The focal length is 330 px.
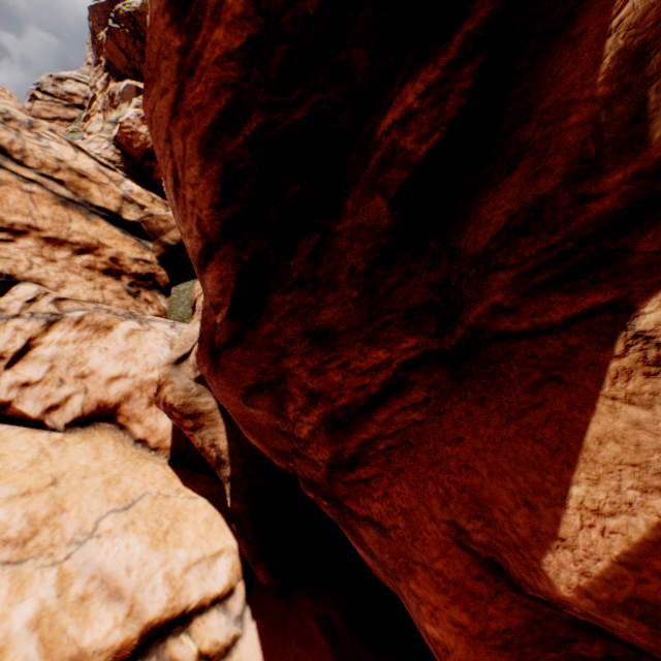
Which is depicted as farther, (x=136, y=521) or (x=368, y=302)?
(x=136, y=521)

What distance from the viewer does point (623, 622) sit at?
71.5 inches

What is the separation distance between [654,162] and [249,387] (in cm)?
475

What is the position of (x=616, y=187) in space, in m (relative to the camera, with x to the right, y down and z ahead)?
(1.63, -0.82, 1.89)

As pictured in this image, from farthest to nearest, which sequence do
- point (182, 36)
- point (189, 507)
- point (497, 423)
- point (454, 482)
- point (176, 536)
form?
point (189, 507), point (176, 536), point (182, 36), point (454, 482), point (497, 423)

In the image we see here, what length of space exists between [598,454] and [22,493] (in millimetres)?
10944

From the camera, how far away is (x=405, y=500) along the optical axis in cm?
331

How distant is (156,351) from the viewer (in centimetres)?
1163

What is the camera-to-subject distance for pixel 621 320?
1.97 m

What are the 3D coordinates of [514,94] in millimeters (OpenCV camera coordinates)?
(1318, -1688, 2363)

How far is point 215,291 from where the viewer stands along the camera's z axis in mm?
5098

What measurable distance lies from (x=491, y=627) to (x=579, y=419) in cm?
192

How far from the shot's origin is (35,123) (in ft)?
63.0

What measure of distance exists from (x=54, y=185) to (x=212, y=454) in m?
16.8

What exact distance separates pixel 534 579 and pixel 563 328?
5.53ft

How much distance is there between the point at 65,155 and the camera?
17.9 meters

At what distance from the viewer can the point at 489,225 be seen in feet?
8.14

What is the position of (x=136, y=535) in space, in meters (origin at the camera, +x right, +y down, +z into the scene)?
(-4.33, 4.58, 7.38)

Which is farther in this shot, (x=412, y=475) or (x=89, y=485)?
(x=89, y=485)

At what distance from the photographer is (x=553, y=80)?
2148 millimetres

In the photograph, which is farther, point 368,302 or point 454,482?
point 368,302

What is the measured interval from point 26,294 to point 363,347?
1447cm

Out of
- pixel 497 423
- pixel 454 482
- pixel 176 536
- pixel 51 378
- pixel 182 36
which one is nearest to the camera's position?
pixel 497 423
